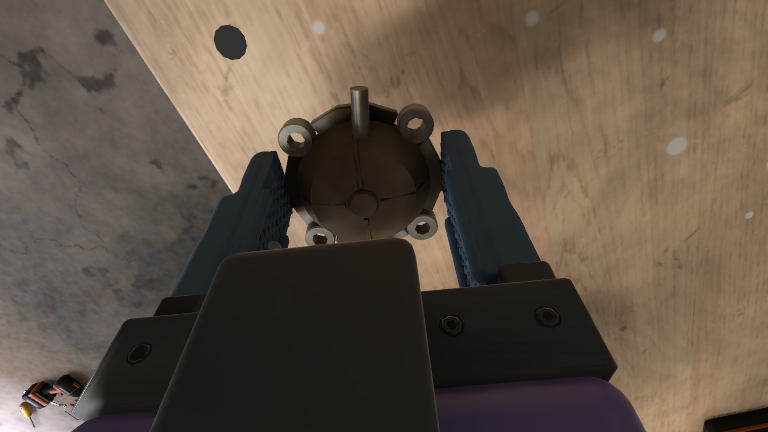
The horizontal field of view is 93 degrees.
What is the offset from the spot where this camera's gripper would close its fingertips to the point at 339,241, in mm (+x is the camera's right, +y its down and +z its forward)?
(-12, 32, 13)

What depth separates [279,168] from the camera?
14.9cm

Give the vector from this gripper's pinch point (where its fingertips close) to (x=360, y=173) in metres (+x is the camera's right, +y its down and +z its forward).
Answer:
(0.000, 0.004, -0.022)

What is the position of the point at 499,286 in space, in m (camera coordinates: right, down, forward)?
(0.023, 0.014, 0.074)

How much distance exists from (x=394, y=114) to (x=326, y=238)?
6.6 cm

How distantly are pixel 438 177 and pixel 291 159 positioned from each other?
0.202 ft

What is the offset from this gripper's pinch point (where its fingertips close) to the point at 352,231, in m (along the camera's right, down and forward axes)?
(-0.004, 0.027, -0.007)

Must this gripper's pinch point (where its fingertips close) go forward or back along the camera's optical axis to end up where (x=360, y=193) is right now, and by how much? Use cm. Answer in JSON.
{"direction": "back", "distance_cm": 2.0}

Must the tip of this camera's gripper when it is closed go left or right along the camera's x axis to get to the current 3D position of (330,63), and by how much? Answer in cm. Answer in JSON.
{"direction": "left", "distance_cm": 2.3}

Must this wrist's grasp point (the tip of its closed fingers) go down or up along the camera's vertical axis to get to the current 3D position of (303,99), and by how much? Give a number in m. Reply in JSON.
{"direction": "up", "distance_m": 0.054}

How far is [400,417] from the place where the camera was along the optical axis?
0.037 m

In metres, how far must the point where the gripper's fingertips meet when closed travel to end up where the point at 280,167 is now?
0.034

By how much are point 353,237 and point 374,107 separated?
0.053 metres

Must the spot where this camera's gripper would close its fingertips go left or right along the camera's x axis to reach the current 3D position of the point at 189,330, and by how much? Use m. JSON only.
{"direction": "left", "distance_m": 0.030}

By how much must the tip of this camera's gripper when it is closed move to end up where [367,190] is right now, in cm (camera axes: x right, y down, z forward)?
(0.3, 1.1, -1.9)

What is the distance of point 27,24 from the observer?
97.1 centimetres

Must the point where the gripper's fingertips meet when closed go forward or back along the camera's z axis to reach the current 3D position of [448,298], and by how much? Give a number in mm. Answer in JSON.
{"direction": "back", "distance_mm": 84}

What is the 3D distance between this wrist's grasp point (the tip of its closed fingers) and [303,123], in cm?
3.2

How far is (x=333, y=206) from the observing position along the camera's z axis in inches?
5.58

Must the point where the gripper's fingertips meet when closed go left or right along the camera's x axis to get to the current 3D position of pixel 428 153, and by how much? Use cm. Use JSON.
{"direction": "right", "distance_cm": 2.7}
